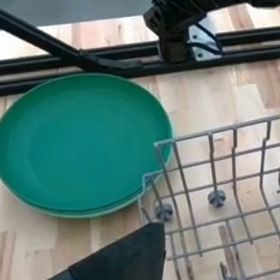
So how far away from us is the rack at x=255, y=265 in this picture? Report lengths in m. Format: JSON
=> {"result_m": 0.496}
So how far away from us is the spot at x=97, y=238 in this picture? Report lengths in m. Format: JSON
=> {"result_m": 0.565}
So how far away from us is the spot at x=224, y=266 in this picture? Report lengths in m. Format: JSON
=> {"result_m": 0.500}
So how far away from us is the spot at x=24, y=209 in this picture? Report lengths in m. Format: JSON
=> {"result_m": 0.616}
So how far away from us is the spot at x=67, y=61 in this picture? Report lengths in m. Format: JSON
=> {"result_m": 0.721}
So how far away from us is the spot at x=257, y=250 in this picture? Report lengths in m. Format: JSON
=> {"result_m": 0.507}
